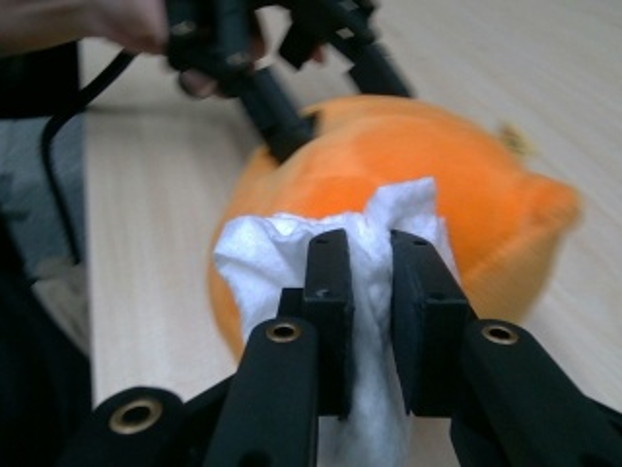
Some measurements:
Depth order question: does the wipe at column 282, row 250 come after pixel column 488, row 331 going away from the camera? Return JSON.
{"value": true}

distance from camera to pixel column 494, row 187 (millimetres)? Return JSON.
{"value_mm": 115}

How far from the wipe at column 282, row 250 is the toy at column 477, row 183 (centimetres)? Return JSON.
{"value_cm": 6.0}

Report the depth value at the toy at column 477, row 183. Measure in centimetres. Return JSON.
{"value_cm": 11.6}

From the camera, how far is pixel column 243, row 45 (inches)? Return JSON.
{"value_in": 6.7}

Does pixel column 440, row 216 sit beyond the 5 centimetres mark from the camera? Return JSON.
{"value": true}

